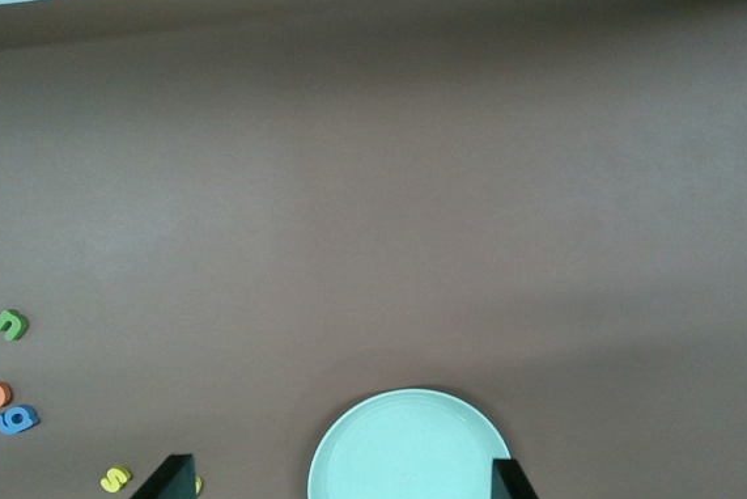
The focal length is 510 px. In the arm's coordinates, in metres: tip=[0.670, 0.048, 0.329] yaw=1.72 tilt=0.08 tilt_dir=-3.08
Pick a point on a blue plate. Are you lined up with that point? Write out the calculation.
Blue plate: at (399, 476)
Where the gripper would land: (364, 333)
Gap right in the picture ≈ 0.032 m
Gap up in the picture ≈ -0.142 m
Picture right, in the arm's axes = (cos(yaw), sin(yaw)) = (cos(1.72), sin(1.72)) = (-0.149, 0.989)
Picture up, in the arm's axes = (-sin(yaw), cos(yaw)) = (-0.989, -0.149)
Move = gap right × picture right + gap up × picture up = 0.032 × (-0.149, 0.989) + (-0.142) × (-0.989, -0.149) = (0.136, 0.053) m
New position = tip + move = (0.670, 0.048) + (0.136, 0.053) = (0.806, 0.101) m
Length of the move = √(0.136² + 0.053²) = 0.146 m
Lined up (within 0.02 m)? 0.146 ≥ 0.02, so no
